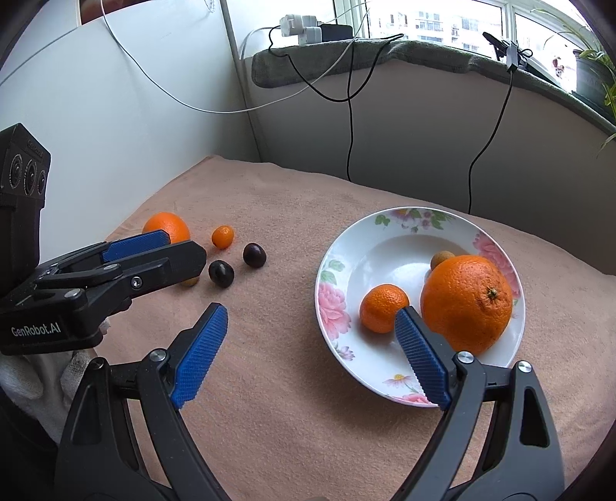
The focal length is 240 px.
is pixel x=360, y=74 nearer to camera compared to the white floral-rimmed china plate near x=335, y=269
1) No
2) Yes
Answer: 1) No
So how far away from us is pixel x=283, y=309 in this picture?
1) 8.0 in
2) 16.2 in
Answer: 1) 8.0 in
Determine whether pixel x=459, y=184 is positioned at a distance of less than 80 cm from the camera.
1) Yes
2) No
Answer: 1) Yes
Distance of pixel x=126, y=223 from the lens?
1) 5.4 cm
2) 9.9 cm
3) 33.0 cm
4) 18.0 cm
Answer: 3) 33.0 cm
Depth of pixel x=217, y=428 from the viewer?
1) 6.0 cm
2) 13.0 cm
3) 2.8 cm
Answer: 2) 13.0 cm
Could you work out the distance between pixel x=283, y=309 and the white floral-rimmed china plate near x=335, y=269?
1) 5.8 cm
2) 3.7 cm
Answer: 1) 5.8 cm
